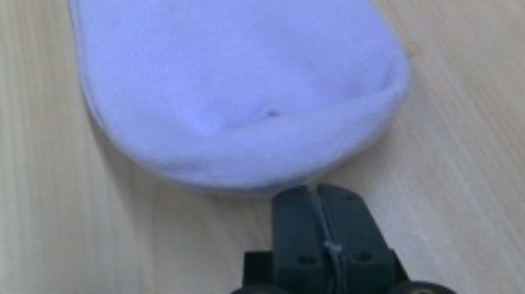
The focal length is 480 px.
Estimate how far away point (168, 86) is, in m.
0.118
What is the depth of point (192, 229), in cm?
12.0
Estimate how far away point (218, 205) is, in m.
0.123
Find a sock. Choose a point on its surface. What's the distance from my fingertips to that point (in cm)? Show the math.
Where the fingertips would meet: at (309, 225), depth ≈ 11.2 cm
Sock: at (245, 68), depth ≈ 12.1 cm
Forward = object depth − fingertip depth = 12.1 − 11.2 = 0.9 cm
Right of the fingertips ≈ -1.6 cm
Down from the fingertips ≈ -3.9 cm
Total distance = √(forward² + right² + down²) = √(0.9² + (-1.6)² + (-3.9)²) = 4.3 cm
